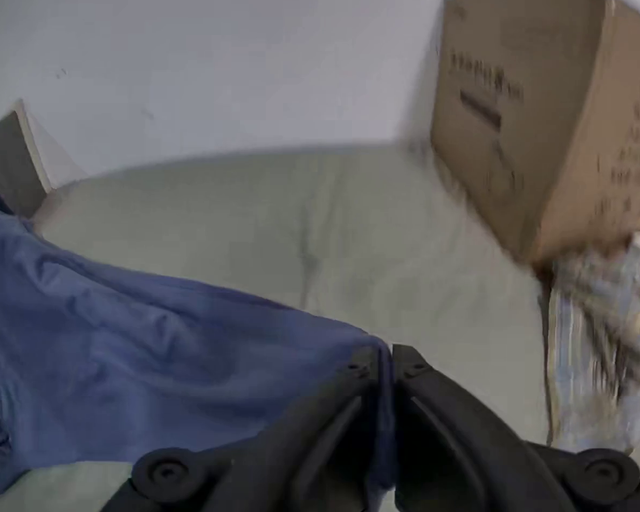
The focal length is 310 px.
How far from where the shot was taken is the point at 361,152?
34.46 inches

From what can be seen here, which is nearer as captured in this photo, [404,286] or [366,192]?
[404,286]

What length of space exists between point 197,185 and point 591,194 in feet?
2.99

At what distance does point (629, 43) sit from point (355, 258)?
0.58 metres

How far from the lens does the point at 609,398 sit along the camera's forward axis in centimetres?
25.9

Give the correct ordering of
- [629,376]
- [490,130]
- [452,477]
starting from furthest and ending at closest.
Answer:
[490,130] > [629,376] > [452,477]

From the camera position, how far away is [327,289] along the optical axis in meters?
0.51

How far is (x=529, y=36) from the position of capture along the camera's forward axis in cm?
34.4

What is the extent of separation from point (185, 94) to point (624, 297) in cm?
115.0

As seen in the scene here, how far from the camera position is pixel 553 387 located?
0.32 metres

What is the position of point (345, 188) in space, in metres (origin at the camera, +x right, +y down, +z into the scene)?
(0.061, -0.164, 0.730)

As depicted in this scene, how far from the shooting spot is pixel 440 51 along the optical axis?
0.73m

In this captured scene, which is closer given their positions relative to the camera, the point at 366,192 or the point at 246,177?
the point at 366,192

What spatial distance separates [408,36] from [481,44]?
10.95 inches

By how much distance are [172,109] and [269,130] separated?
1.077 ft

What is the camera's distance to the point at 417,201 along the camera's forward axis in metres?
0.67

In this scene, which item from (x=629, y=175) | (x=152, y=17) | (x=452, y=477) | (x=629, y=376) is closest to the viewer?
(x=452, y=477)

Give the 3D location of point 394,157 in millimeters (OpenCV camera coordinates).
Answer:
(214, -290, 843)

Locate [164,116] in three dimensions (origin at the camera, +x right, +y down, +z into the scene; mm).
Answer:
(-515, -419, 843)

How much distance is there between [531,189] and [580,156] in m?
0.12

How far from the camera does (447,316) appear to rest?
0.44 m

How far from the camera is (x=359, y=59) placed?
75.6 centimetres

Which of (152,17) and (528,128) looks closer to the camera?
(528,128)
